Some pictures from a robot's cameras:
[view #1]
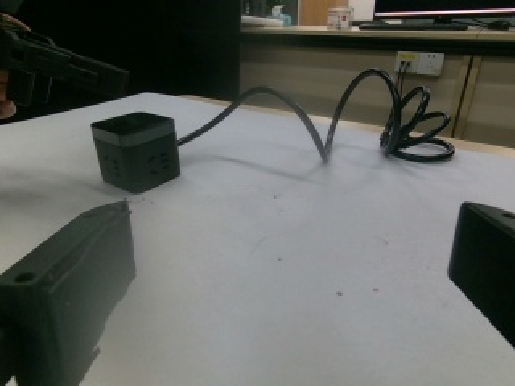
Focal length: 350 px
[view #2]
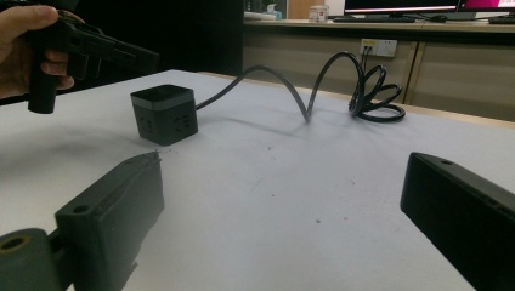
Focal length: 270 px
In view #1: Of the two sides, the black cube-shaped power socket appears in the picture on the left.
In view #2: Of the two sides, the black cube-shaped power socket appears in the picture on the left.
